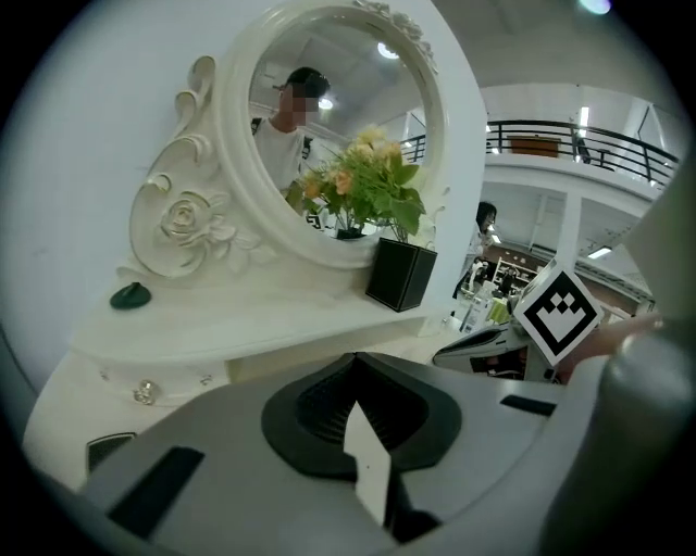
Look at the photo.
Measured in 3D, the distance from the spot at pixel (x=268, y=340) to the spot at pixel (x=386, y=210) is 185 mm.
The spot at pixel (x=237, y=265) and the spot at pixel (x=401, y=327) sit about 390 mm from each other.
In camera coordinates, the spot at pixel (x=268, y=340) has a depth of 145 mm.
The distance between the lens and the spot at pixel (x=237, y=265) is 209 mm.
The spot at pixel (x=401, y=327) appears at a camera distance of 410 mm.
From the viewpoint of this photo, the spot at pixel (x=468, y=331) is 399 mm away.
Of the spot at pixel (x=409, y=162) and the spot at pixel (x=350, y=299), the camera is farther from the spot at pixel (x=350, y=299).
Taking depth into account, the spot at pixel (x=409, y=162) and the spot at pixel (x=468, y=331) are 463 mm apart.
